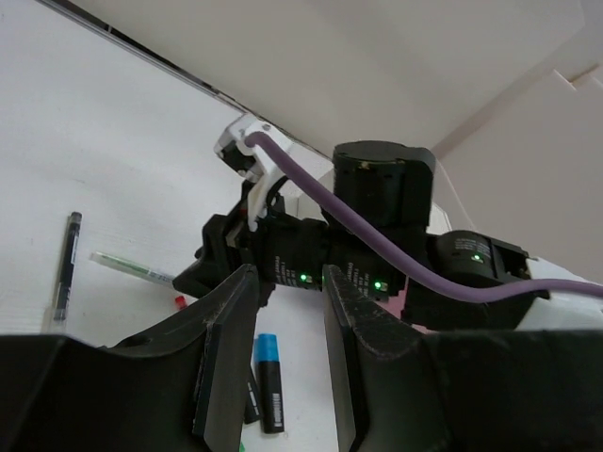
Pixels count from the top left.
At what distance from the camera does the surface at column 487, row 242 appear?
10.8 in.

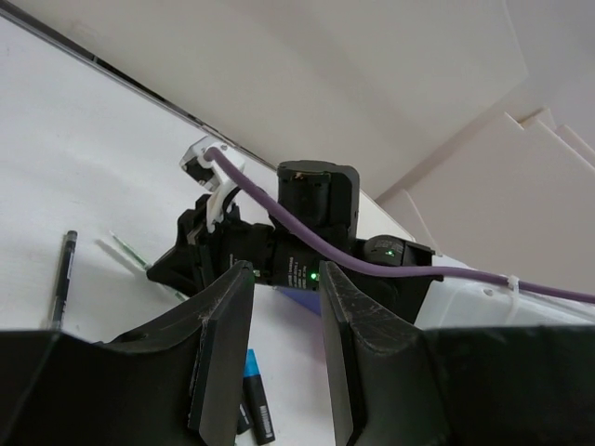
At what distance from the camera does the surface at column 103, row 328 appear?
13.5 in.

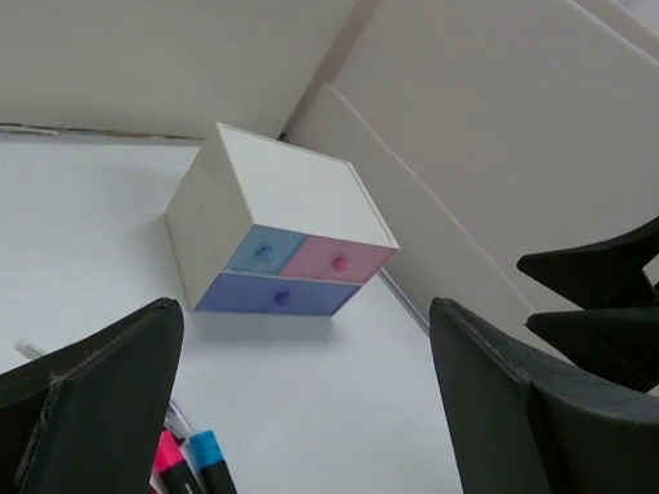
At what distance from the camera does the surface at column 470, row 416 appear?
4.2 in.

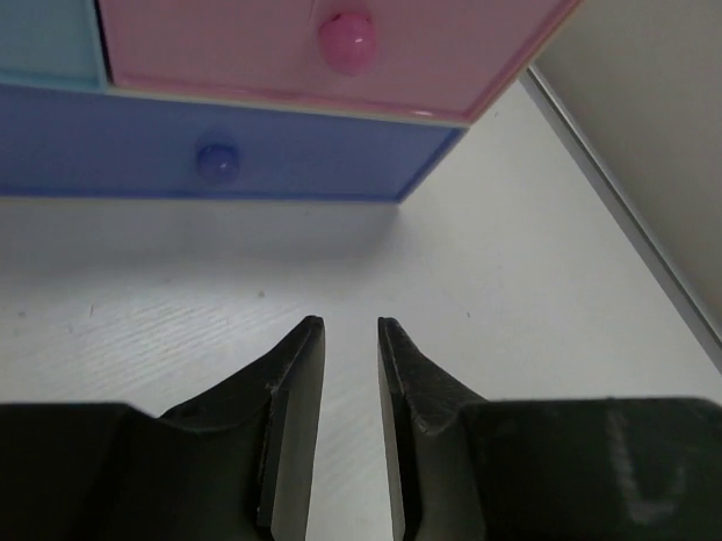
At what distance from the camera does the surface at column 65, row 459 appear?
1.3 in.

